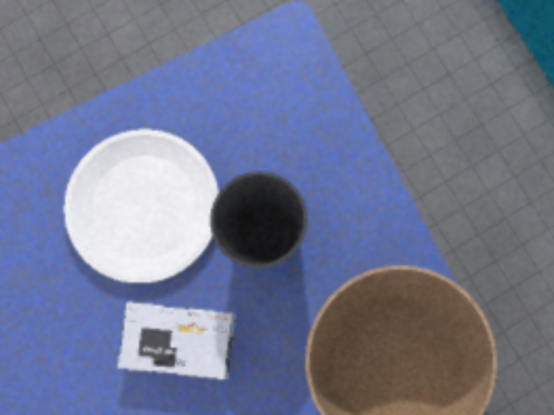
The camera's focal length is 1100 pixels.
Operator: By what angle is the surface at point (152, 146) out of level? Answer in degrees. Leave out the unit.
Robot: 32
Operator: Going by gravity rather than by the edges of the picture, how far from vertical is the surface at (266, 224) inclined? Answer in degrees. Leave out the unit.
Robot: 90
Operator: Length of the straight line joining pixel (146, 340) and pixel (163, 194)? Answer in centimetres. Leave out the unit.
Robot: 13
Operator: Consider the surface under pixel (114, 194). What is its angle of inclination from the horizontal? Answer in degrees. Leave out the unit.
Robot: 0
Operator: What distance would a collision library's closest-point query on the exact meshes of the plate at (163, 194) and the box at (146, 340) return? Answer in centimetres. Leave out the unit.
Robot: 2
